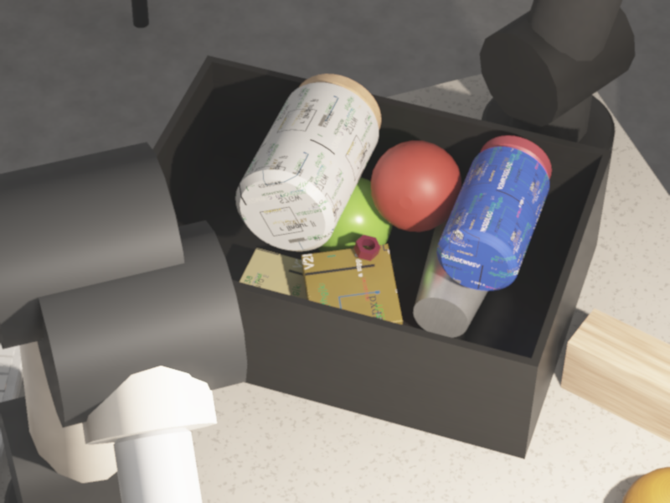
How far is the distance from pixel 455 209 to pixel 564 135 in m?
0.213

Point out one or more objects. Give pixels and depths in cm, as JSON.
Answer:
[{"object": "nut", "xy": [369, 243], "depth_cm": 166.0}]

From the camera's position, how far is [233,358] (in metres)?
1.174

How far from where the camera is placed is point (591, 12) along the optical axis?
1653 millimetres

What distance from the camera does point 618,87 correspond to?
3.208 metres

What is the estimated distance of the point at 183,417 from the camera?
116.1cm

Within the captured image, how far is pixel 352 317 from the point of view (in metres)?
1.532

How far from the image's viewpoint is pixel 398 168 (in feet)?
5.376

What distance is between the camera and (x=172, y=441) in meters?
1.172

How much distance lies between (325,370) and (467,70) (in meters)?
1.707

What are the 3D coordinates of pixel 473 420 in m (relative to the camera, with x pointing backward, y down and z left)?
(-1.572, 0.139, -0.114)

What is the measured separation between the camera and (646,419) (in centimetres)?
160.0

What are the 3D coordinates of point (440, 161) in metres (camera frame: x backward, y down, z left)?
(-1.643, -0.078, -0.091)

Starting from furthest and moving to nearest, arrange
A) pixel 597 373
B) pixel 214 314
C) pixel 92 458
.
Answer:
pixel 597 373 > pixel 92 458 > pixel 214 314

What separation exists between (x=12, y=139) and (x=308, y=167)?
5.257 ft

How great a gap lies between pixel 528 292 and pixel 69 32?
68.79 inches

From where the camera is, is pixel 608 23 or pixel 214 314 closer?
pixel 214 314

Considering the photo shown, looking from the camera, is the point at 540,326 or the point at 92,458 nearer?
the point at 92,458
